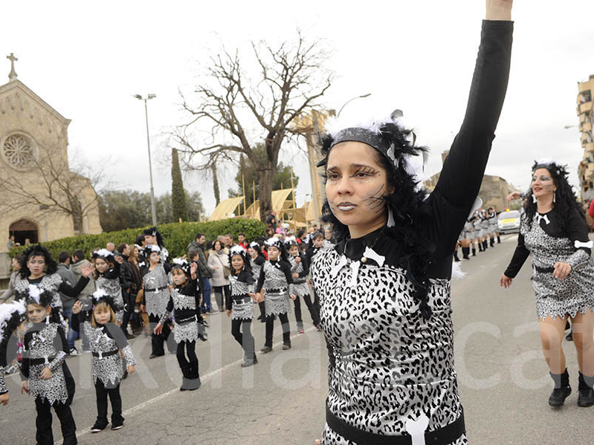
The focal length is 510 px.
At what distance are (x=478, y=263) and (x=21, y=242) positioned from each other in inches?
1285

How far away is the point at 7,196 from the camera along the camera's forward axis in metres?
33.1

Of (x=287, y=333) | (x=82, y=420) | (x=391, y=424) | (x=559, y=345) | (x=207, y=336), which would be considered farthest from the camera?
(x=207, y=336)

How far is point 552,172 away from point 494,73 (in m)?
3.60

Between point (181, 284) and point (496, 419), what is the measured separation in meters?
4.42

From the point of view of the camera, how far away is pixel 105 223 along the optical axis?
53948 millimetres

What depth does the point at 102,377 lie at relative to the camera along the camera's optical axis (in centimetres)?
554

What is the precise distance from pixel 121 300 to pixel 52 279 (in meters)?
2.86

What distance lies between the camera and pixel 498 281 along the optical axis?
1309cm

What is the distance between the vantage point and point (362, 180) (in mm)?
1675

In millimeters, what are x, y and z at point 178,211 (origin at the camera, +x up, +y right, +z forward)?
(949, -10103, 43323)

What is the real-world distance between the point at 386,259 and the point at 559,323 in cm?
334

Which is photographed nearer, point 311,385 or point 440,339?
point 440,339

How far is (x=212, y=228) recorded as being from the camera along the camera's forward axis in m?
21.6

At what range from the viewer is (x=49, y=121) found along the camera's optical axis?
37.8 meters

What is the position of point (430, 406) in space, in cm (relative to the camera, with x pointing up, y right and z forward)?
(-59, 43, 162)

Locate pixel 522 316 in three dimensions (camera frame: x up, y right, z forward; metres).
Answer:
(-1.59, 3.83, 8.51)

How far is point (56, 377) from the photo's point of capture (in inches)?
201

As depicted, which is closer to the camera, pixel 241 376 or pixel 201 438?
pixel 201 438

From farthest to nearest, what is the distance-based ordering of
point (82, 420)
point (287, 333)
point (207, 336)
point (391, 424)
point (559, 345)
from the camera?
point (207, 336), point (287, 333), point (82, 420), point (559, 345), point (391, 424)

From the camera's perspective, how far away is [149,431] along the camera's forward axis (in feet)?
16.9

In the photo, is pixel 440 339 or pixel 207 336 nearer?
pixel 440 339

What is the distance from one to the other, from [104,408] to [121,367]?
0.50 meters
